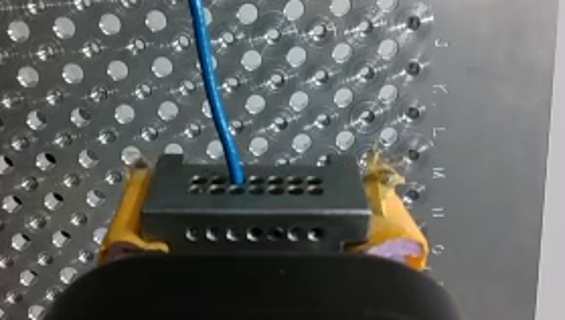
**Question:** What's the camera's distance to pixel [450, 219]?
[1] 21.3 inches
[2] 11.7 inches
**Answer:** [2]

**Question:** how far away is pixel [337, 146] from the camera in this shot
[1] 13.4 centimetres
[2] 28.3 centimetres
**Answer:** [2]

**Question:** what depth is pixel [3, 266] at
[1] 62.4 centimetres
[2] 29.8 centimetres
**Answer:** [2]

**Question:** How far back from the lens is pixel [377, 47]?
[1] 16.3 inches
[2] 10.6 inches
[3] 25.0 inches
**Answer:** [2]

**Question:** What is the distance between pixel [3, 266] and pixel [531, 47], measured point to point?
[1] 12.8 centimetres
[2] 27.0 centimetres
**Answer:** [2]

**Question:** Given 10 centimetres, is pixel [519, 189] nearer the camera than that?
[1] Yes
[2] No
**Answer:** [2]

